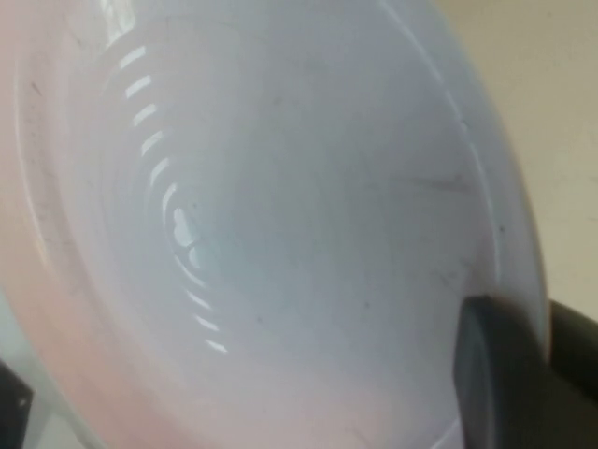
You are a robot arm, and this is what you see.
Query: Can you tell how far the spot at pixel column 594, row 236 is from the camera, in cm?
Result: 22.8
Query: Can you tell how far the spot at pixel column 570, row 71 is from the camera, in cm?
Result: 22.8
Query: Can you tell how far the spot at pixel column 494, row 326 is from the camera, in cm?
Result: 9.9
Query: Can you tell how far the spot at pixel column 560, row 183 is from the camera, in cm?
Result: 23.0
